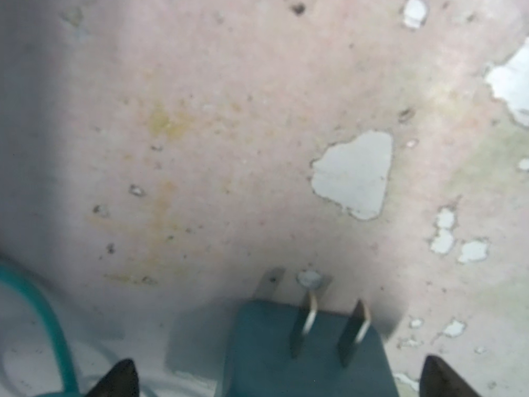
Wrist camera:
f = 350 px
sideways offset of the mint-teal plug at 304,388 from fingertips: right 0.2 inches
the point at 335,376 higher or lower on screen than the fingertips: lower
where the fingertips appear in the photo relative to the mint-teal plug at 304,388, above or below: above
